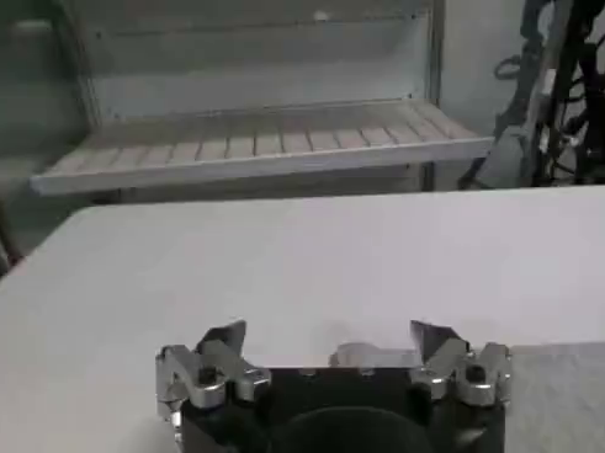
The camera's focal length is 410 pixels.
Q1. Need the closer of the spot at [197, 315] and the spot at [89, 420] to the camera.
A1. the spot at [89, 420]

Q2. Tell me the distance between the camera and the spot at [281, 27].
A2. 1.025m

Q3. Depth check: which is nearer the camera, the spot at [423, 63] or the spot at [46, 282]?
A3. the spot at [46, 282]

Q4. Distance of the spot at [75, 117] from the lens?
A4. 0.999m

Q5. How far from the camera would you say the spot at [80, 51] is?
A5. 0.993m

